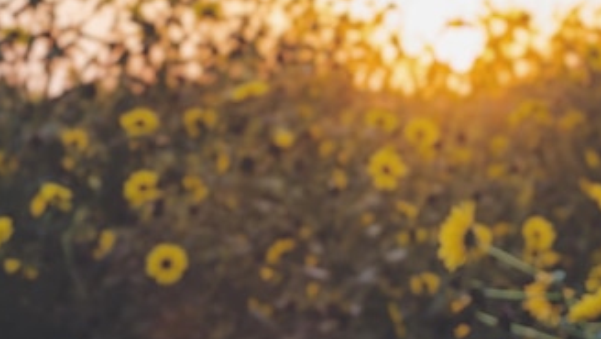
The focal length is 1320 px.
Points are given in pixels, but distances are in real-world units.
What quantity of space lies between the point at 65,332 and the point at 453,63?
2.59ft

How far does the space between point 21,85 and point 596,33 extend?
3.24ft

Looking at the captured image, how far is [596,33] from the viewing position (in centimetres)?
230

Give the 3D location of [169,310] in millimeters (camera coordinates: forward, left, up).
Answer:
(2017, 201, -216)

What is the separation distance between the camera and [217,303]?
2035 millimetres

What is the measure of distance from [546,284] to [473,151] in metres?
0.28

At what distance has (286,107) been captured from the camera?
7.11 ft

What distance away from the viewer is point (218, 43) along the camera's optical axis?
2.13 meters

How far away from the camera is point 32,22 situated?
2.05 metres

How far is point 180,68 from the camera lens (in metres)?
2.11

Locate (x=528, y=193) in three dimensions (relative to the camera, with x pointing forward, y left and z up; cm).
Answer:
(215, -37, -4)

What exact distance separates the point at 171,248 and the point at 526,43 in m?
0.71

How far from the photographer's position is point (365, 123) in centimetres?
219

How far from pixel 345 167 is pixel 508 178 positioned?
10.7 inches

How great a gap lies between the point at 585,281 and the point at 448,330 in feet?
0.79

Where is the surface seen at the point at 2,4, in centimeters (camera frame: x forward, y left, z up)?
(205, 46, 25)

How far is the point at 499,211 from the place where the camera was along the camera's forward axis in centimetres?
214

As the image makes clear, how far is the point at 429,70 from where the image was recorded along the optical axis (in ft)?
7.29
